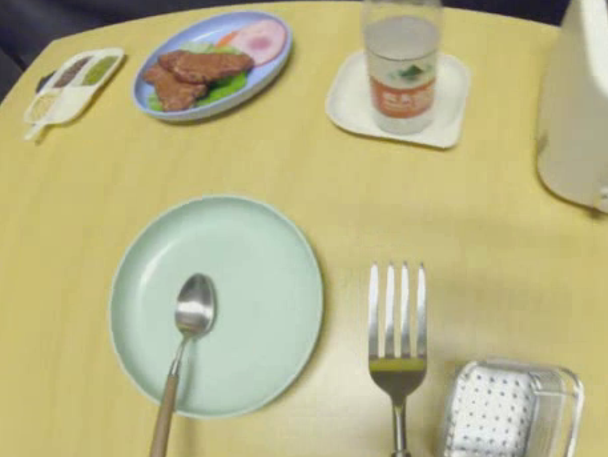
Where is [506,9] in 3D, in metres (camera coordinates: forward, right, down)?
(0.540, 0.281, -0.414)

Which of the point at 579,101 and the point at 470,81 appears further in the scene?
the point at 470,81

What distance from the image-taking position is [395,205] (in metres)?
0.37

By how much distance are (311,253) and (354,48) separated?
30.9cm

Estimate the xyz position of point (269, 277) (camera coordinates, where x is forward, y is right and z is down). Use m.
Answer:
(0.354, -0.029, 0.046)

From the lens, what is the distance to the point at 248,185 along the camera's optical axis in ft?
1.35

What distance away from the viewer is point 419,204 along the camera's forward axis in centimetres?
36.3

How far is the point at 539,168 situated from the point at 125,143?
1.482 feet

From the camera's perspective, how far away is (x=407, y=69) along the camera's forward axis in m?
0.30

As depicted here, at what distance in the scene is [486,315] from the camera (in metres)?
0.31

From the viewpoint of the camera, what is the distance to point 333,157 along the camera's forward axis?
405mm

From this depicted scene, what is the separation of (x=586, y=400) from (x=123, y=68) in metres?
0.73

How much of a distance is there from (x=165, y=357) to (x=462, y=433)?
0.25 metres

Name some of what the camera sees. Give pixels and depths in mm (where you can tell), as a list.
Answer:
- square wire cutlery holder (512, 428)
- round mint plate (262, 265): 360 mm
- shiny steel fork (397, 332)
- wooden-handled spoon (178, 365): 319 mm
- pale wooden table (588, 292): 292 mm

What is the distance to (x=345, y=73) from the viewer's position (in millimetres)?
443

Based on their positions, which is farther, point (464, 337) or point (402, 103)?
point (402, 103)

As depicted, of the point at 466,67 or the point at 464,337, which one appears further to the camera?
the point at 466,67

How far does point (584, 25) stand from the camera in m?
0.23
